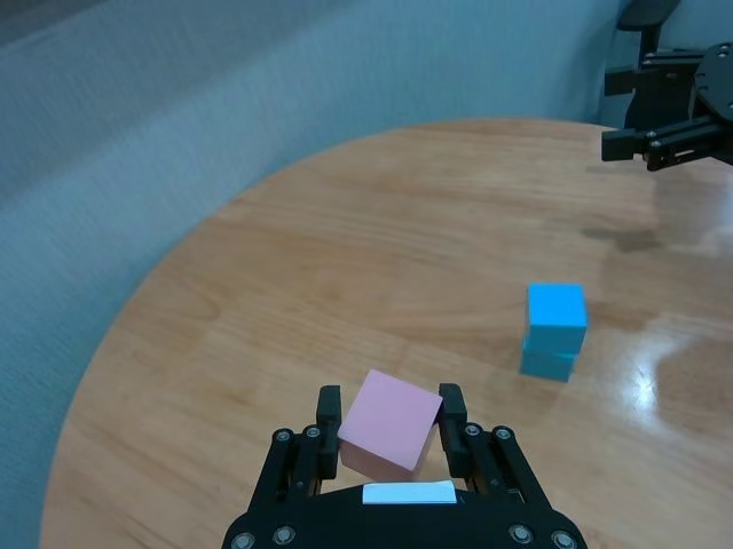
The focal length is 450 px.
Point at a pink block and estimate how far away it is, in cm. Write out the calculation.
Position in the image: (385, 429)
Opposite edges: (368, 476), (406, 383)
Apparent span = sqrt((406 - 368)**2 + (476 - 383)**2) = 100 px
Actual span ~ 3.7 cm
Depth = focal length * actual span / apparent span = 450 * 3.7 / 100 = 16.6 cm
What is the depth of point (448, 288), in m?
0.357
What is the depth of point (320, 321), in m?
0.362
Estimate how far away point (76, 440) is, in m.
0.333
